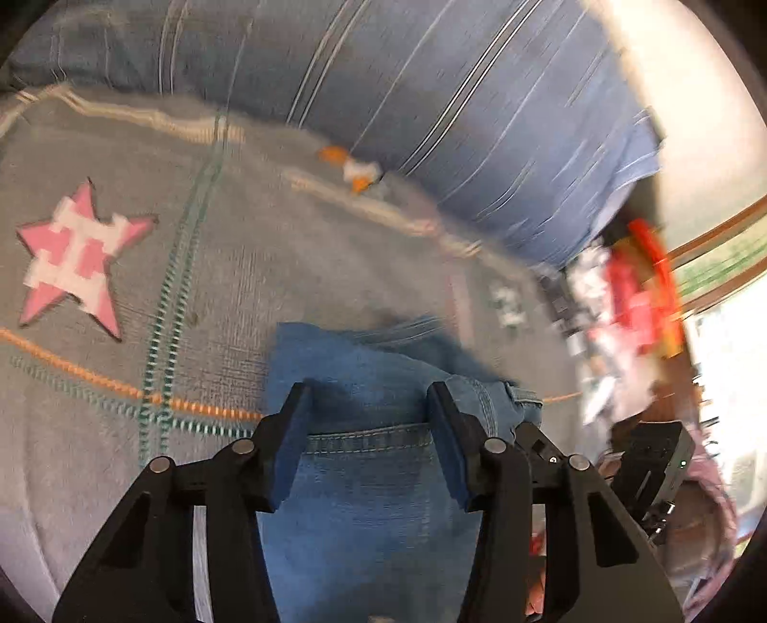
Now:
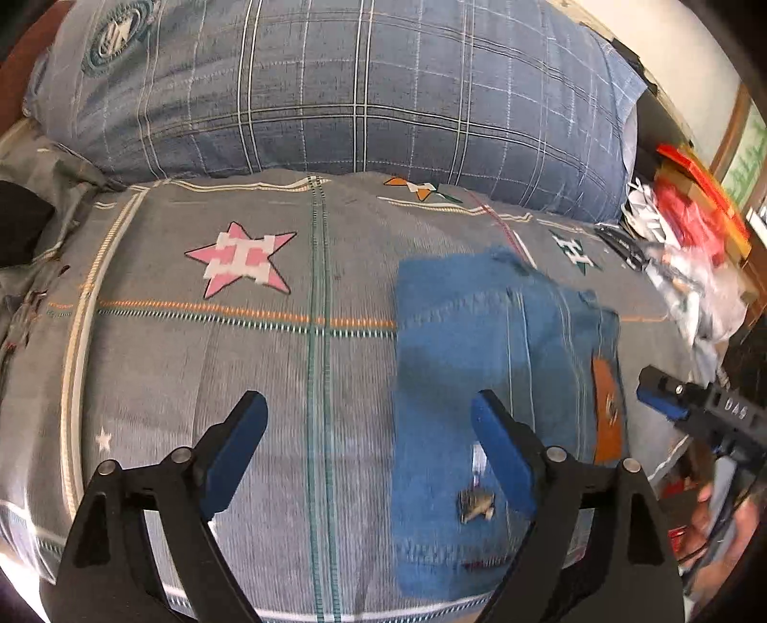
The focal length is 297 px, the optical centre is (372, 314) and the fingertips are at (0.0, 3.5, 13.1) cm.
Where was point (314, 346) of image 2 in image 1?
[147, 441]
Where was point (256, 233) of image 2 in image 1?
[105, 208]
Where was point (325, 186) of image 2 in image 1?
[232, 142]
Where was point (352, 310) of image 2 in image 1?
[203, 386]
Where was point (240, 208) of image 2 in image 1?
[111, 157]
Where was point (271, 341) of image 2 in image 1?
[92, 424]
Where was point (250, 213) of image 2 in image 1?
[118, 169]
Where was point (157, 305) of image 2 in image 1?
out of view
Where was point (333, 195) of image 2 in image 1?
[237, 160]
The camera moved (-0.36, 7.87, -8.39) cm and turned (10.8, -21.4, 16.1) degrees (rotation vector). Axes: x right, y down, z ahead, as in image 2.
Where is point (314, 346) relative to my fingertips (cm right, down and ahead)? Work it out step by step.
Match in image 1: (147, 441)
Lens distortion: too large to triangulate
Depth by eye ≈ 19.4 cm
Right of the camera = (x − centre x) × depth / focal length = (314 − 372) × 19.4 / 297 = -3.8 cm
Down from the camera = (y − centre y) × depth / focal length = (346 − 314) × 19.4 / 297 = 2.1 cm
From the fingertips = (right, down, depth) − fingertips = (-3.8, 2.1, 19.4) − (0.0, 3.5, 13.1) = (-3.8, -1.4, 6.3) cm
Would the fingertips close on that exact spot? no
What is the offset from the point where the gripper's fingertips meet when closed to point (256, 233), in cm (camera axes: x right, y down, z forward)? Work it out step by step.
Match in image 1: (105, 208)
Lens distortion: large, but it has little effect on this depth
Corrected for the turn = (105, 208) rotated by (-10.8, 21.4, -16.1) degrees = (257, 329)
Disparity in y = 329 − 233 = 96 px
Pixels from centre = 329 − 314 = 15 px
Depth = (focal length × move down − pixels from centre × move ahead) / disparity = (297 × 7.87 − 15 × (-8.39)) / 96 = (2337.39 − (-125.85)) / 96 = 2463.24 / 96 = 25.7 cm
Right of the camera ≈ -10.9 cm
Down from the camera ≈ -7.7 cm
From the fingertips = (right, down, depth) − fingertips = (-10.9, -7.7, 25.7) − (0.0, 3.5, 13.1) = (-10.9, -11.2, 12.6) cm
Would the fingertips close on that exact spot? no
